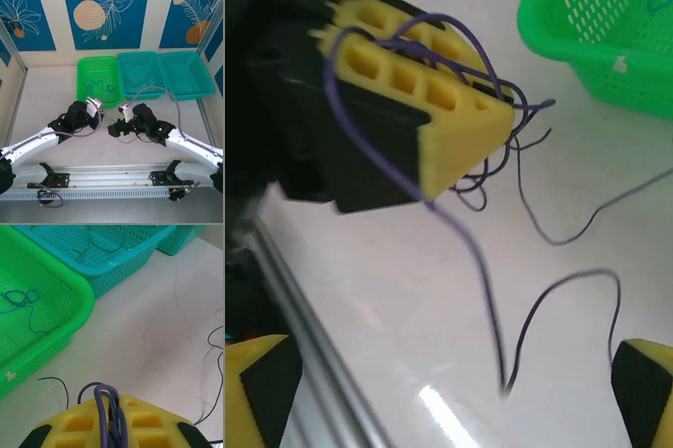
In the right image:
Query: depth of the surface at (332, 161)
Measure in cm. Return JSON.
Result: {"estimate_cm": 11.0}
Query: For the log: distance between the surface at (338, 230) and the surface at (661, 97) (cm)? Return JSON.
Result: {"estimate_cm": 33.7}
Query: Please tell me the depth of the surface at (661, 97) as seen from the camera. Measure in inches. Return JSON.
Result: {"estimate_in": 9.7}
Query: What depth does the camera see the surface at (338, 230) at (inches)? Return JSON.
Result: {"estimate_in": 16.7}
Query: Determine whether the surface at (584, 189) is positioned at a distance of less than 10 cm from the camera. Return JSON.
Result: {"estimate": false}
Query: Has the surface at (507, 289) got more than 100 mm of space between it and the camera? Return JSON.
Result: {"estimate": true}
